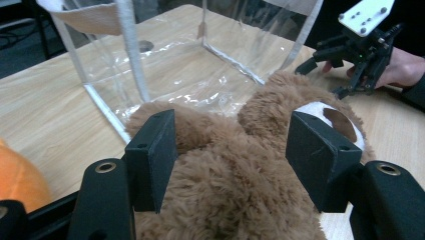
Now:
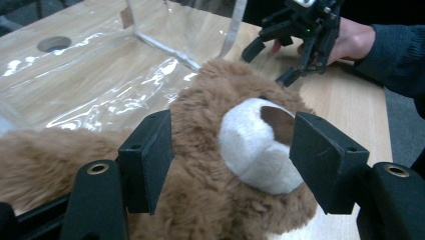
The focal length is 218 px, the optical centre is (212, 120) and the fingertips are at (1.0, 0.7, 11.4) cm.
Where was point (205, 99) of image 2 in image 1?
[279, 98]
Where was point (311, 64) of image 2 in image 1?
[359, 85]
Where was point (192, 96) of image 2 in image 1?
[267, 96]
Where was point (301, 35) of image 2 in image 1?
[352, 59]
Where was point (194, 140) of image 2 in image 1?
[269, 126]
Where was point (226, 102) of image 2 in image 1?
[294, 102]
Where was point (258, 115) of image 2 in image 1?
[321, 113]
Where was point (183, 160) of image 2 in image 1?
[260, 139]
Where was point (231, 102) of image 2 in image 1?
[298, 103]
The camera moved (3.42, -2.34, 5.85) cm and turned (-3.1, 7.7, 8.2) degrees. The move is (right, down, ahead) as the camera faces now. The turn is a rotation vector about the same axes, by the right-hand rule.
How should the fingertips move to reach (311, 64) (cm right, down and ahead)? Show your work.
Match in image 1: (359, 85)
Lens distortion: small
With the camera's turn undone = (359, 85) rotated by (3.1, -7.7, -8.2) degrees = (315, 58)
Shift in y = 58 − 64 = -6 px, too small to triangulate
Depth ≈ 28.8 cm
Right of the camera = (x − centre x) × depth ÷ focal length = (311 − 212) × 28.8 ÷ 218 = 13.1 cm
Down from the camera = (y − centre y) × depth ÷ focal length = (64 − 120) × 28.8 ÷ 218 = -7.4 cm
Offset = (right, down, depth) − fingertips = (13.1, -7.4, 28.8) − (1.0, 0.7, 11.4) = (12.1, -8.1, 17.4) cm
Between the fingers? no
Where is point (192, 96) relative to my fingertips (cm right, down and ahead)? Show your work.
Match in image 1: (267, 96)
Lens distortion: small
With the camera's turn undone = (267, 96) rotated by (3.1, -7.7, -8.2) degrees = (232, 79)
Shift in x = 232 − 192 = 40 px
Pixels from centre = 232 − 212 = 20 px
Depth = (focal length × move right − pixels from centre × move ahead) ÷ shift = (218 × 3.42 − 20 × 5.85) ÷ 40 = (745.56 − 117) ÷ 40 = 628.56 ÷ 40 = 15.7 cm
Right of the camera = (x − centre x) × depth ÷ focal length = (192 − 212) × 15.7 ÷ 218 = -1.4 cm
Down from the camera = (y − centre y) × depth ÷ focal length = (96 − 120) × 15.7 ÷ 218 = -1.7 cm
Offset = (right, down, depth) − fingertips = (-1.4, -1.7, 15.7) − (1.0, 0.7, 11.4) = (-2.4, -2.4, 4.3) cm
Between the fingers? no
